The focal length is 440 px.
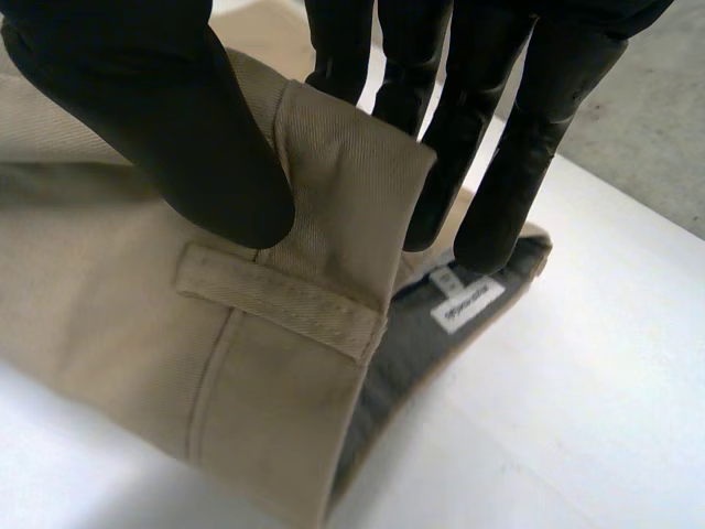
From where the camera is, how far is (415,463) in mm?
177

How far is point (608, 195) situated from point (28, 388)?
2.079ft

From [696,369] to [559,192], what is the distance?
0.837 ft

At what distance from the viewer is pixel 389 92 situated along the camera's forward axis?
0.463ft

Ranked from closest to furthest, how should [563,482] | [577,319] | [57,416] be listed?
[57,416] < [563,482] < [577,319]

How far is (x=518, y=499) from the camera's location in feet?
0.59

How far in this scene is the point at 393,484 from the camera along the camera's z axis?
16.7 cm

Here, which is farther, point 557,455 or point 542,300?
point 542,300

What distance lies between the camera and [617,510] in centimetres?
19.1

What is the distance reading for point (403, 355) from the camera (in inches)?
8.52

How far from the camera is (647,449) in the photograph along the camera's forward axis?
0.742 ft

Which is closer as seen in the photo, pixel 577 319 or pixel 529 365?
pixel 529 365

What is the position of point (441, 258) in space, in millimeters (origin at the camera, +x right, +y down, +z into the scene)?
(60, -2, 284)

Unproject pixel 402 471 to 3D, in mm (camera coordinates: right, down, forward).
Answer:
(22, 84, 172)

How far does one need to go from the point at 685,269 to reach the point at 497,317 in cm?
32.8

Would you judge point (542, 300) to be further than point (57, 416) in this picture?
Yes

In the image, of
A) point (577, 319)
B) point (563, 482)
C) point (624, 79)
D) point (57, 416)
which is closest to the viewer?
point (57, 416)

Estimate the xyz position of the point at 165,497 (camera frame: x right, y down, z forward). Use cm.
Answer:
(-6.0, 7.8, 14.2)

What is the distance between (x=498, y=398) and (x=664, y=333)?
195mm

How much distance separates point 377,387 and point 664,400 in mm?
193

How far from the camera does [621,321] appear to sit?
0.32m

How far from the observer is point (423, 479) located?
0.17 meters

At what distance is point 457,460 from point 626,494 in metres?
0.09
